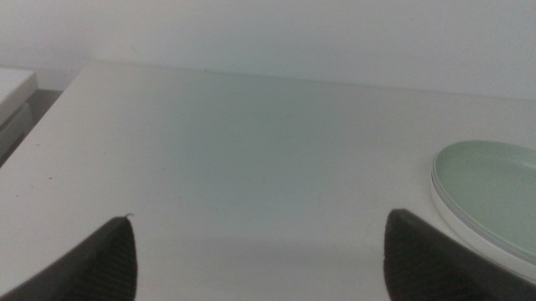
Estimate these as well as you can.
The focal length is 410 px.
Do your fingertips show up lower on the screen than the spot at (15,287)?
no
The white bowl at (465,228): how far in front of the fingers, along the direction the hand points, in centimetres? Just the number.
20.8
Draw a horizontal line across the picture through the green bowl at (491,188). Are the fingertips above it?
no
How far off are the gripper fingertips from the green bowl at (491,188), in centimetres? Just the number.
41.0
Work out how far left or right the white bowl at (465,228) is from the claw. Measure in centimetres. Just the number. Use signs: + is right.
18.8
